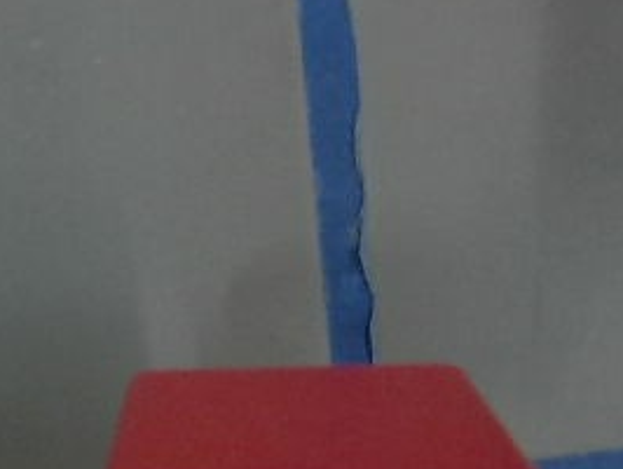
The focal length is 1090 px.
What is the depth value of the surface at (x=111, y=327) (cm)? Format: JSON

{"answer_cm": 19.9}

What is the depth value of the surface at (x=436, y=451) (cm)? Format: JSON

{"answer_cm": 13.3}

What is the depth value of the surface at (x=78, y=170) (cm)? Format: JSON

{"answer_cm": 19.6}

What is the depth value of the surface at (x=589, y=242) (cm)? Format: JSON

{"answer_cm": 20.9}

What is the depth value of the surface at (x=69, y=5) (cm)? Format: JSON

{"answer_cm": 19.3}

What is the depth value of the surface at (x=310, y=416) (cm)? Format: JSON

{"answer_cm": 14.4}

